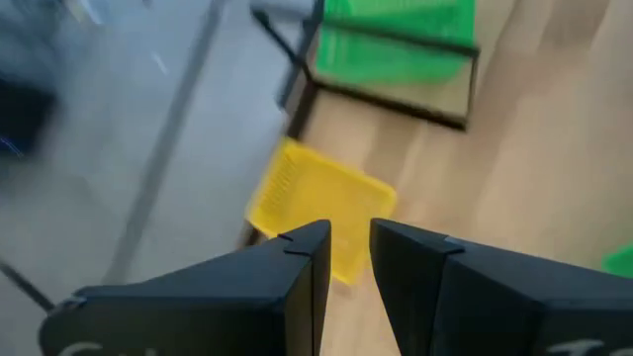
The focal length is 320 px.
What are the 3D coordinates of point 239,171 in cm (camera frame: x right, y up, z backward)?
(-37.6, 4.6, -151.8)

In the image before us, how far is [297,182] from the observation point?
439 mm

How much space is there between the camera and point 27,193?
2.12 m

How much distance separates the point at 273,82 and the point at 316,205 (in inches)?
49.93

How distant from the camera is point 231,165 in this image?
154.1cm

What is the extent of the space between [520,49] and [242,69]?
1.50 meters

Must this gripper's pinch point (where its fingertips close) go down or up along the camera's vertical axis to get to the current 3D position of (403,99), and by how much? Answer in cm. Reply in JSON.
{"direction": "up", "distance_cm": 11.4}

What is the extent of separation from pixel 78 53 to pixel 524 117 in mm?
2852

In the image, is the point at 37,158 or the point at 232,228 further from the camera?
the point at 37,158

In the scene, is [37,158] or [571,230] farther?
[37,158]

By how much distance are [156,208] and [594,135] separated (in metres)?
1.77

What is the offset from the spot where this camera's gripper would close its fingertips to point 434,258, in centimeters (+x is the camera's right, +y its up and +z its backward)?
(1.4, 0.3, 4.4)

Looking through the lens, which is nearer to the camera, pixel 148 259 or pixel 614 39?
pixel 614 39

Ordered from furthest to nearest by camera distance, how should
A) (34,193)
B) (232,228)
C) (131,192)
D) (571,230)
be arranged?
(34,193) → (131,192) → (232,228) → (571,230)

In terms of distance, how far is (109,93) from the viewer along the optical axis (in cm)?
205.0

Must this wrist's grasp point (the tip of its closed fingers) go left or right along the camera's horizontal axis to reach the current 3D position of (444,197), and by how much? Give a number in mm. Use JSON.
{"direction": "right", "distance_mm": 135}

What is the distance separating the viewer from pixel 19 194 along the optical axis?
215.1 centimetres

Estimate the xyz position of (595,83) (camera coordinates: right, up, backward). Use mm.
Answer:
(292, 103, -335)

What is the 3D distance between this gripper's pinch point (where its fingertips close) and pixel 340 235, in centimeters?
30.1

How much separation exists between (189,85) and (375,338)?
70.17 inches

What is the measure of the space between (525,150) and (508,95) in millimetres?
68

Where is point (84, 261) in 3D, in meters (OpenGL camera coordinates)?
(-1.322, -0.452, -1.785)

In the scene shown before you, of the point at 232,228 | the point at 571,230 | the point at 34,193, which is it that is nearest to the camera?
the point at 571,230

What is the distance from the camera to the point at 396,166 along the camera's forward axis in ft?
1.31

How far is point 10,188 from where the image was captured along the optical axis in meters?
2.20

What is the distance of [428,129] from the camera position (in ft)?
1.29

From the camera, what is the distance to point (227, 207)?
4.901ft
